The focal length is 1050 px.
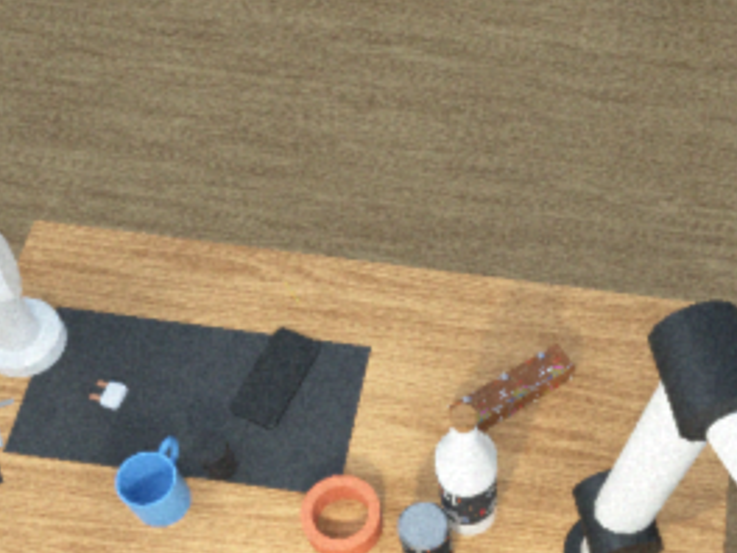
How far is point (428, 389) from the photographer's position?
1533 millimetres

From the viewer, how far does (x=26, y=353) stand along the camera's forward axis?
62.75 inches

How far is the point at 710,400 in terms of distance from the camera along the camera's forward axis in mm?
870

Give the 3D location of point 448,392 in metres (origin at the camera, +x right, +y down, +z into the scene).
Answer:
(0.116, 0.168, 1.527)

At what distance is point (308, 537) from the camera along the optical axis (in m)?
1.378

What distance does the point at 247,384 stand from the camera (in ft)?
5.115

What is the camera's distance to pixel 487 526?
1398 mm

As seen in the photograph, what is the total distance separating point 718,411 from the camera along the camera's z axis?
0.882 meters

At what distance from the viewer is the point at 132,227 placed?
267.3cm

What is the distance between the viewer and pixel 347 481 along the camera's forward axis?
1415 millimetres
